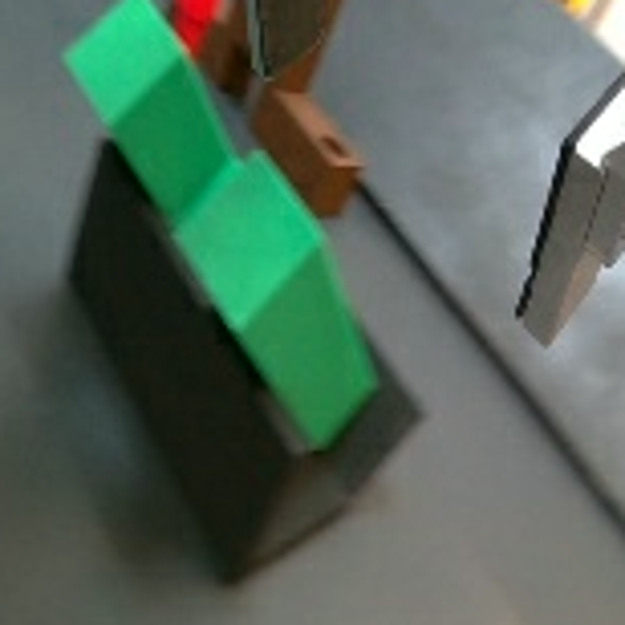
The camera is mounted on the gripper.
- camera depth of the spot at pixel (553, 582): 11.4 inches
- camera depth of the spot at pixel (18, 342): 9.0 inches
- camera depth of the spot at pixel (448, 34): 18.7 inches
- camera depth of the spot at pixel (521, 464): 13.3 inches
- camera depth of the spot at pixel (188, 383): 8.4 inches
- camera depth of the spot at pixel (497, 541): 11.3 inches
